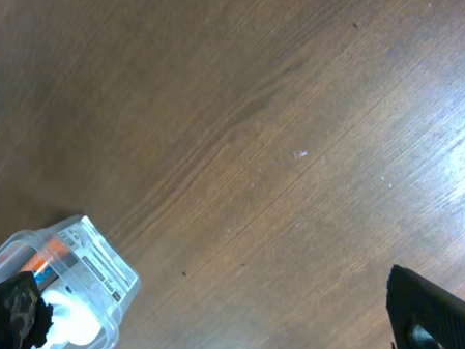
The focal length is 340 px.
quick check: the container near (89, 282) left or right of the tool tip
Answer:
left
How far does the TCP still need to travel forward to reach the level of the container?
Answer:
17.3 cm
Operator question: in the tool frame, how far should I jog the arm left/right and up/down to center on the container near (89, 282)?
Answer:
left by 10.7 cm, down by 16.1 cm
